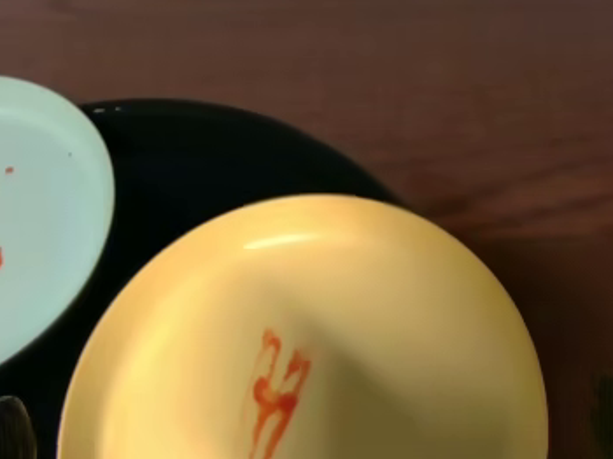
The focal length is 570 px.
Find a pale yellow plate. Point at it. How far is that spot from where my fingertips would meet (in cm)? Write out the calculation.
Where the fingertips would meet: at (293, 434), depth ≈ 9.5 cm
Pale yellow plate: at (317, 326), depth ≈ 24.7 cm
Forward = object depth - fingertip depth = 24.7 - 9.5 = 15.2 cm
Right of the fingertips ≈ 1.0 cm
Down from the fingertips ≈ 0.9 cm
Distance = sqrt(forward^2 + right^2 + down^2) = sqrt(15.2^2 + 1.0^2 + 0.9^2) = 15.3 cm
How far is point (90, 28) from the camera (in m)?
0.42
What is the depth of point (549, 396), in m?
0.24
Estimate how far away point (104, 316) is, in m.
0.24
